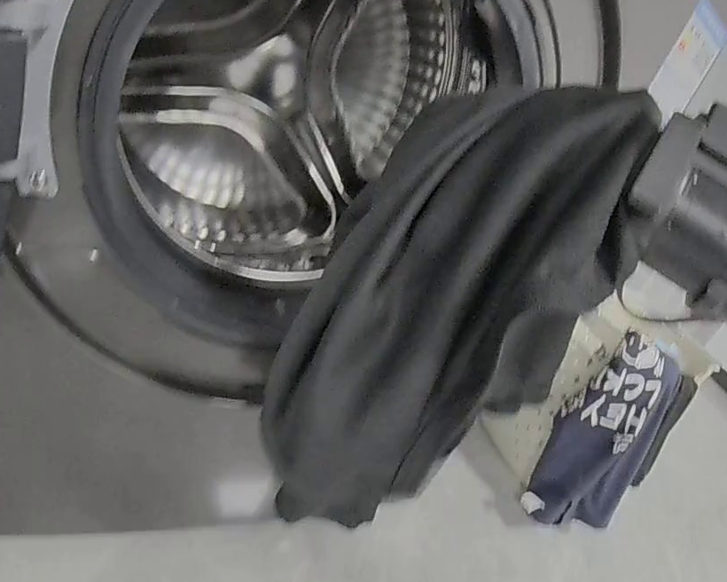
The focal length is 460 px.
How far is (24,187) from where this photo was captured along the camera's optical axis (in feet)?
0.81

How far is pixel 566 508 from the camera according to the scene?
63.5 centimetres

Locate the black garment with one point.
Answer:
[454,282]

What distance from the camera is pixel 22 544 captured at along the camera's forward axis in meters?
0.39

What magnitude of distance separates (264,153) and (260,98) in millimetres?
71

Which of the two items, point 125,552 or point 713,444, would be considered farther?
point 713,444

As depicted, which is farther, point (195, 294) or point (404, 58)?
point (404, 58)

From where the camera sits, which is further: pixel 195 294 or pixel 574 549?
pixel 574 549

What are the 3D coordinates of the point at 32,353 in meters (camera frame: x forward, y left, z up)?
(0.298, 0.243, -0.035)

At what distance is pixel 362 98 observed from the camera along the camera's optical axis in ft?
1.97

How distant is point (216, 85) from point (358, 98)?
6.99 inches

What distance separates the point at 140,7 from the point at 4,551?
1.719 feet

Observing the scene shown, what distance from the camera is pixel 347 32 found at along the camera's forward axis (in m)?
0.53

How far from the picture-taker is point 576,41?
0.32 m

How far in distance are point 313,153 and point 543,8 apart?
0.36 meters

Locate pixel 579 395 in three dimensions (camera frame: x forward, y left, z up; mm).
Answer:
(636, -325, -148)

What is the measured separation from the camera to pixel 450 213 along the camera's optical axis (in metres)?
0.21

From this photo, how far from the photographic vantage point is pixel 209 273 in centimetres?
38.5
